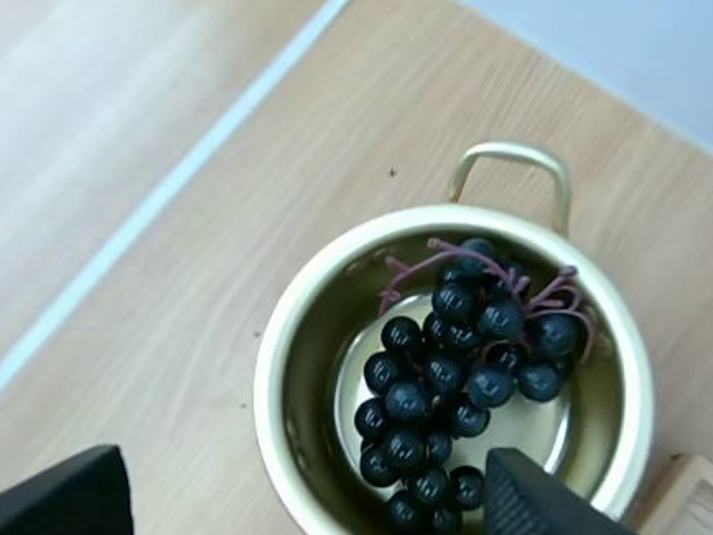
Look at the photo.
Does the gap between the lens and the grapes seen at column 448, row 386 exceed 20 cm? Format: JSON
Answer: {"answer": true}
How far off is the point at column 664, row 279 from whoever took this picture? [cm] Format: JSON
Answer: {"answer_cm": 33.3}
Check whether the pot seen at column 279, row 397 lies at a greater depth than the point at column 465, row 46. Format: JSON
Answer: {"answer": false}
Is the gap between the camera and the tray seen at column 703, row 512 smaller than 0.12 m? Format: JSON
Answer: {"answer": false}
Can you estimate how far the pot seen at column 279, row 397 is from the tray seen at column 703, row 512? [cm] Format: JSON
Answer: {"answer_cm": 20.6}
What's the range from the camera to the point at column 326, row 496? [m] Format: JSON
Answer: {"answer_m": 0.269}
